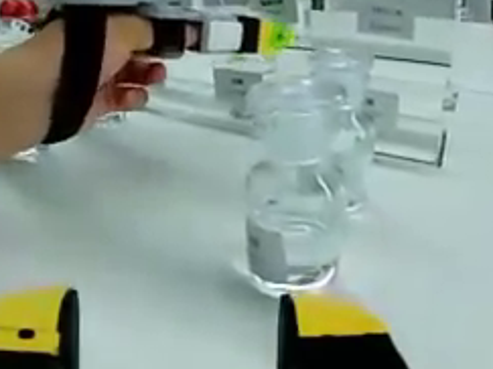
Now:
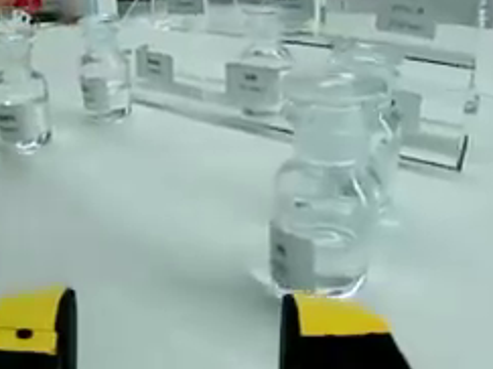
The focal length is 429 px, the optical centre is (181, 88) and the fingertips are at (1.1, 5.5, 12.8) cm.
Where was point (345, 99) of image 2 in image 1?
[306, 104]
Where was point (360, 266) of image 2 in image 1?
[331, 257]
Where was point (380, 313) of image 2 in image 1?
[375, 311]
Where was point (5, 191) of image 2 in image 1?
[4, 195]
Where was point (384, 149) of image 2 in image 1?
[358, 146]
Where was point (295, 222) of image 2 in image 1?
[268, 217]
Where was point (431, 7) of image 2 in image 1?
[409, 8]
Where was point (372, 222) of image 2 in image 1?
[341, 215]
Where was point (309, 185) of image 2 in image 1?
[279, 183]
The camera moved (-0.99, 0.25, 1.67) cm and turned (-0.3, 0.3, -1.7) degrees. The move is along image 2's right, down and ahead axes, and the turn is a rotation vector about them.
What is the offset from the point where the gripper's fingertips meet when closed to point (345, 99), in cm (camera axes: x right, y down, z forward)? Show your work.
Same point in image 1: (306, 104)
Lens distortion: too large to triangulate
Estimated depth ~ 13.2 cm
Right of the camera ~ 5.3 cm
Down from the camera ~ 0.4 cm
Offset = (right, down, depth) - fingertips = (5.3, 0.4, 13.2) - (1.1, 5.5, 12.8) = (4.2, -5.1, 0.4) cm
Between the fingers? no
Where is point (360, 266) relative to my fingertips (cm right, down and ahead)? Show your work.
Same point in image 1: (331, 257)
Lens distortion: too large to triangulate
Estimated depth ~ 15.2 cm
Right of the camera ~ 7.2 cm
Down from the camera ~ 7.2 cm
Offset = (right, down, depth) - fingertips = (7.2, 7.2, 15.2) - (1.1, 5.5, 12.8) = (6.1, 1.7, 2.4) cm
Between the fingers? no
